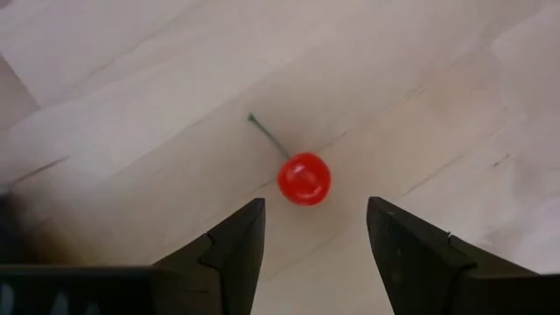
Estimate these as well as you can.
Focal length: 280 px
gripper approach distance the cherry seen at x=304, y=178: 0.025 m
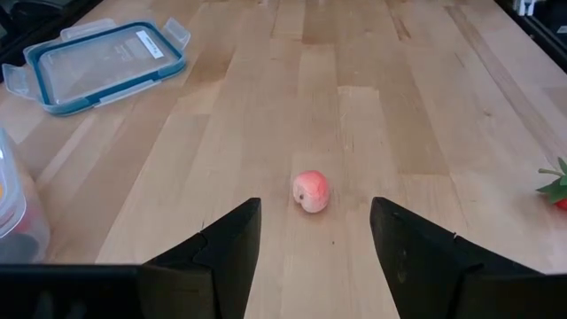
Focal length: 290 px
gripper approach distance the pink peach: 0.102 m
